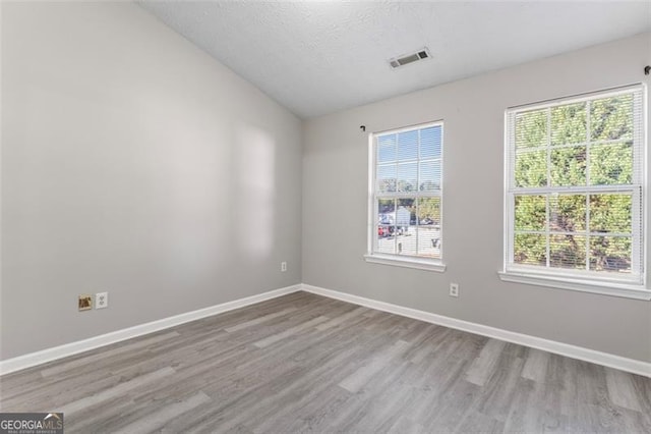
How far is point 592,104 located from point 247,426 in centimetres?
340

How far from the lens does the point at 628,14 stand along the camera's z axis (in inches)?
80.9

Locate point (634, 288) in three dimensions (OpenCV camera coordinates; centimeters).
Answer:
(227, 53, 218)

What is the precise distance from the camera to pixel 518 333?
264 centimetres

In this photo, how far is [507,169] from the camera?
275 cm

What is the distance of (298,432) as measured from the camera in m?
1.57

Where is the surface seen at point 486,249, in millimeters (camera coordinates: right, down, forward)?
(1533, 305, 2820)

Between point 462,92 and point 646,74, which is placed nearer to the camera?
point 646,74

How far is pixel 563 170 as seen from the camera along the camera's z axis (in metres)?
2.53

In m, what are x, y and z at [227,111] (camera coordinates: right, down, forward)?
(-1.13, -1.22, 3.43)

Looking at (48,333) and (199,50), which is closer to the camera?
(48,333)

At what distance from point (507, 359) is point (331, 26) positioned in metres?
3.14

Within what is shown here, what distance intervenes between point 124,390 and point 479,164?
335 cm

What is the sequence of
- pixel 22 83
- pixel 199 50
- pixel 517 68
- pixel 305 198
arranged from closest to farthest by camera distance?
pixel 22 83 → pixel 517 68 → pixel 199 50 → pixel 305 198

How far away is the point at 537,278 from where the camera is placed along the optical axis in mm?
2551

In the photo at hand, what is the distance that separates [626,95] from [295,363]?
3.29 m

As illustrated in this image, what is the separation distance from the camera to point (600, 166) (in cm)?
237

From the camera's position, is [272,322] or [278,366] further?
[272,322]

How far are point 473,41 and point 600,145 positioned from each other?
51.9 inches

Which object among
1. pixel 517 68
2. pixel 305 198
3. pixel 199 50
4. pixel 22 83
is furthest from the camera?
pixel 305 198

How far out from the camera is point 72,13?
2.35 meters

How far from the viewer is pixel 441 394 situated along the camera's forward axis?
1901 millimetres

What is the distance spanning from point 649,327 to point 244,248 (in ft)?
12.0
